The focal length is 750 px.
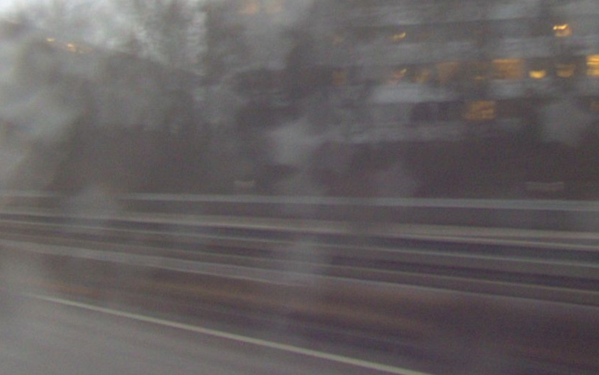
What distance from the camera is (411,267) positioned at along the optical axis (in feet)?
22.4

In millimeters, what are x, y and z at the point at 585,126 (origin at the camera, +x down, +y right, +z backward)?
(-2307, 11161, -28314)

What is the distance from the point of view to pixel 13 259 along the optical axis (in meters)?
13.4

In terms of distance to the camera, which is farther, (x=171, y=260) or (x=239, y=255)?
(x=171, y=260)

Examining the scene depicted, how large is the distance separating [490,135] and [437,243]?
82.5 feet

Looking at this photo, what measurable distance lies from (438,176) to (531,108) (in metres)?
6.12

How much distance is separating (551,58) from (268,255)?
1988 cm

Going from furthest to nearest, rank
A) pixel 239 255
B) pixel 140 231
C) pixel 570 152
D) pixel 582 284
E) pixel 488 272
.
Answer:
pixel 570 152 > pixel 140 231 > pixel 239 255 > pixel 488 272 > pixel 582 284

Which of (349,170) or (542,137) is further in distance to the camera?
(349,170)

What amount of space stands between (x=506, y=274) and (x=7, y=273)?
8.39 metres

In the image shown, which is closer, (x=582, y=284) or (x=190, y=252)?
(x=582, y=284)

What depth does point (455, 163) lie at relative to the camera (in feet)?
107

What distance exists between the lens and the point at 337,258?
7.45 meters

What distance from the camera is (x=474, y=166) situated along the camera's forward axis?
29019 millimetres

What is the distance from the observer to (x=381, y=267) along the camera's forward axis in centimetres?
711

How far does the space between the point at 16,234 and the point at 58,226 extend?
2.27 ft

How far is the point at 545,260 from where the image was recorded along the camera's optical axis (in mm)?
6574

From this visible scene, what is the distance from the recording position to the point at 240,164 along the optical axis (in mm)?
42443

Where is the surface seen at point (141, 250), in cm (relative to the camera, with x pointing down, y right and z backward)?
(79, -202, -980)

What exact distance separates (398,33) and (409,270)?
22.1 m

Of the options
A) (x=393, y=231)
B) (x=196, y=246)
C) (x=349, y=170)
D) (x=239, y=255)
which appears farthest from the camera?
(x=349, y=170)

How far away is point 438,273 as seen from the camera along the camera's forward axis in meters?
6.66

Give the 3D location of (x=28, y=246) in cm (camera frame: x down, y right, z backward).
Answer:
(95, -450, -1278)
